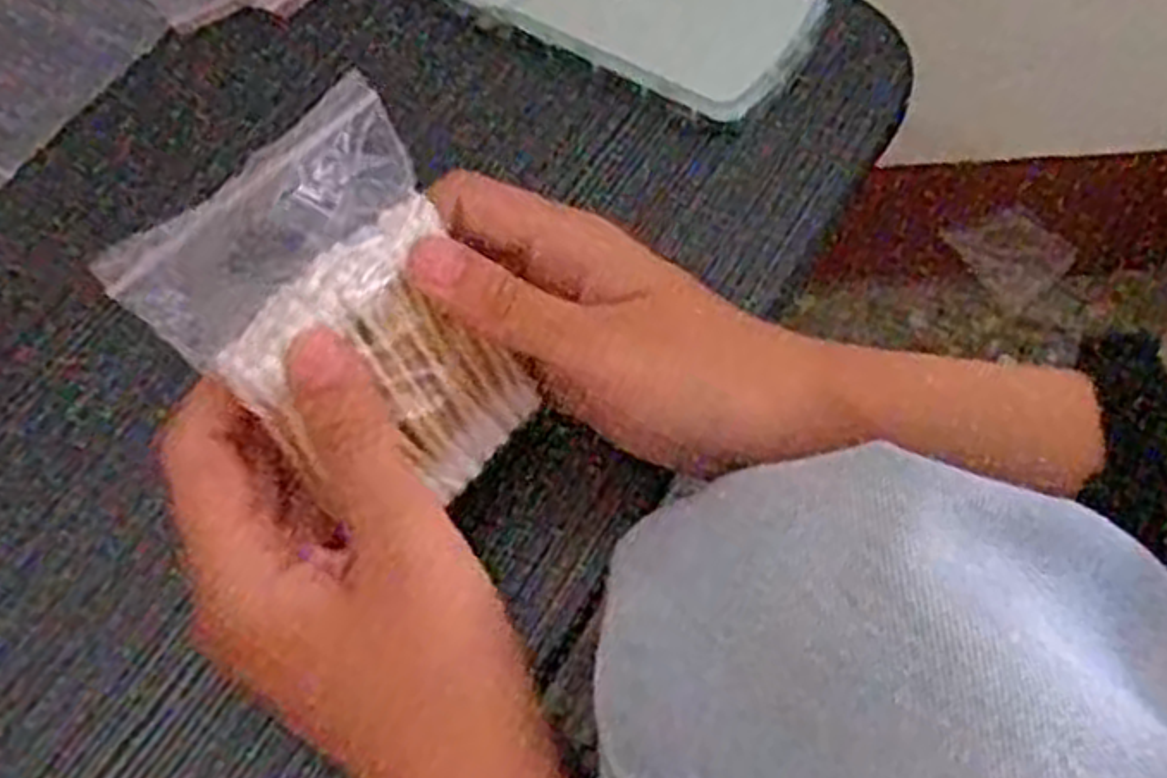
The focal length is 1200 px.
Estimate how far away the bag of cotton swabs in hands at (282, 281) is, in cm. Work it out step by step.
Endpoints: (230, 178), (460, 494)
True size ≈ 10.1 cm
Size in the image = √((460 - 230)² + (494 - 178)²) = 391 px
Distance from the camera = focal length · true size / size in the image = 1200 · 10.1 / 391 = 31.0 cm
